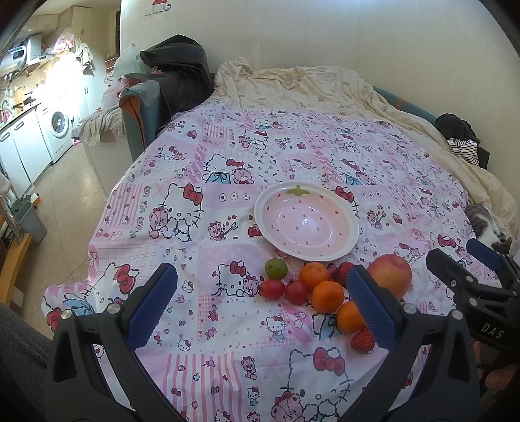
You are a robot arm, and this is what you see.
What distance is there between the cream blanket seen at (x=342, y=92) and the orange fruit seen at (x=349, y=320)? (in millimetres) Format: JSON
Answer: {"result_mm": 1551}
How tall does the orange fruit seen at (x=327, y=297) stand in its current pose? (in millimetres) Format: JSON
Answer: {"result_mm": 28}
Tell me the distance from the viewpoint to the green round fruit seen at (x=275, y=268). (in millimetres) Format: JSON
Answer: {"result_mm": 268}
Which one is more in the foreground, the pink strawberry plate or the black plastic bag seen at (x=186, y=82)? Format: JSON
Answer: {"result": "pink strawberry plate"}
